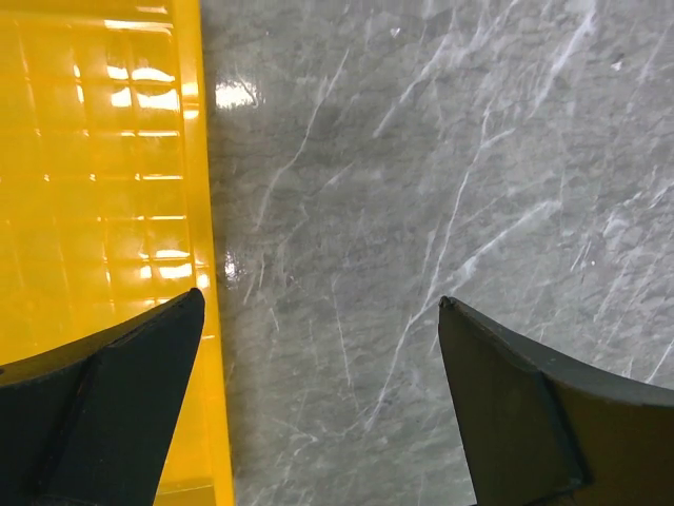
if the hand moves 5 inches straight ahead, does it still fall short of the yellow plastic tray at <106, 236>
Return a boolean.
false
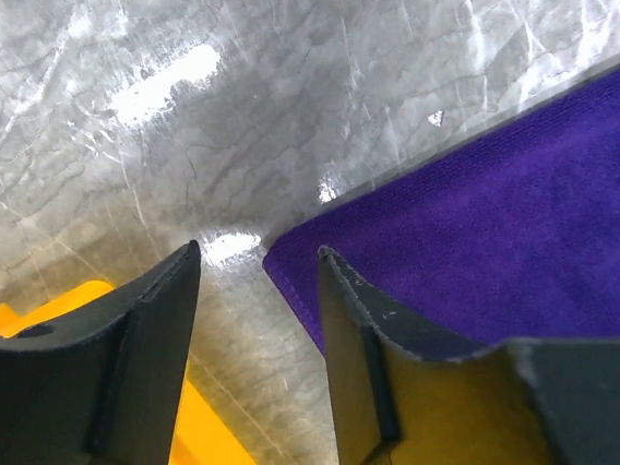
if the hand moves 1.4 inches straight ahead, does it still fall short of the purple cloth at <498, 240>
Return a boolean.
false
